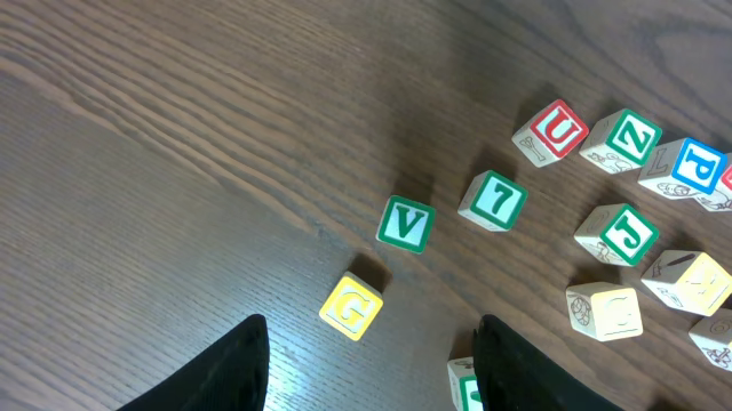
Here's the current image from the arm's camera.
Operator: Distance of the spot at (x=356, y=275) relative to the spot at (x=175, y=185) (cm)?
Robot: The direct distance between the spot at (x=175, y=185) and the spot at (x=356, y=275) works out to 14.3 cm.
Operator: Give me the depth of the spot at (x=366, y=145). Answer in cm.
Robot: Seen from the camera, the spot at (x=366, y=145) lies at a depth of 26.7 cm.
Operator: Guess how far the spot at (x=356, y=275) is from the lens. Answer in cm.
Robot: The spot at (x=356, y=275) appears at a camera distance of 25.9 cm.
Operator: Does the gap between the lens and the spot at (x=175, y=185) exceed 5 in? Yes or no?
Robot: Yes.
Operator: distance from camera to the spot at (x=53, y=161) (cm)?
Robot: Looking through the camera, the spot at (x=53, y=161) is about 26.1 cm away.
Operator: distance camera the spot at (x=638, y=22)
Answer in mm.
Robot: The depth of the spot at (x=638, y=22) is 278 mm.
